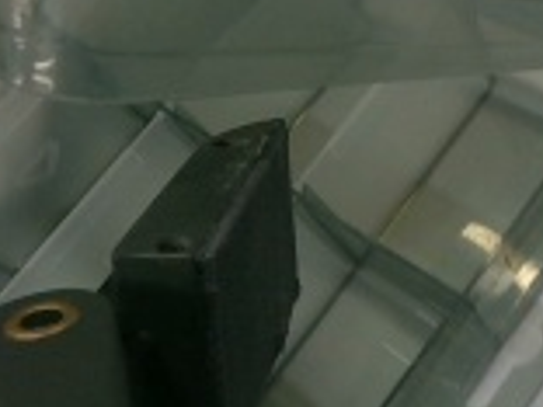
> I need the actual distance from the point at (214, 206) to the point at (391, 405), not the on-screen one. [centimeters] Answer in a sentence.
The real-world distance between the point at (214, 206) and the point at (391, 405) is approximately 6.9 cm.
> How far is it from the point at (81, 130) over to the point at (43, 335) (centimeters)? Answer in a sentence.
Measured in 3D, the distance from the point at (81, 130) to the point at (43, 335) is 17.7 cm.
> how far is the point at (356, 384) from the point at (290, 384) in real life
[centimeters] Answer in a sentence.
The Euclidean distance from the point at (290, 384) to the point at (356, 384) measures 1.8 cm.
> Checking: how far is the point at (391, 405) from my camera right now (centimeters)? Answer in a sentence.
The scene depth at the point at (391, 405) is 13.7 cm.
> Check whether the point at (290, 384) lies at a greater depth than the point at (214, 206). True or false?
True.
